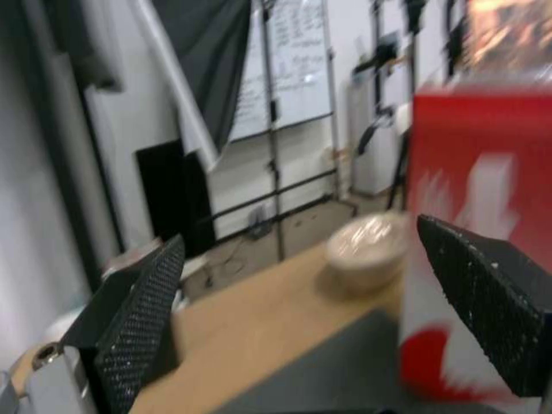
Which is closer to the camera if you compare point (x=468, y=293) and the small covered bowl at (x=368, y=250)?
Point (x=468, y=293)
Work out whether point (x=351, y=341) or point (x=126, y=107) is the more distant one.
Point (x=126, y=107)
If you stretched a string from point (x=468, y=293) straight to the small covered bowl at (x=368, y=250), how long would it be?
About 19.3 in
Tell which is farther away: point (x=296, y=356) or point (x=362, y=299).
Point (x=362, y=299)
Which is more close to camera, point (x=192, y=385) or point (x=15, y=323)?
Point (x=192, y=385)
